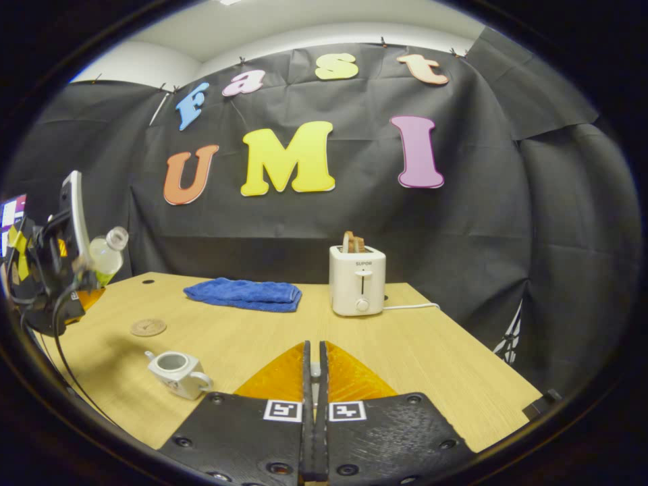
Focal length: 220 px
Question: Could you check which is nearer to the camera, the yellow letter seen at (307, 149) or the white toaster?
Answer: The white toaster is nearer.

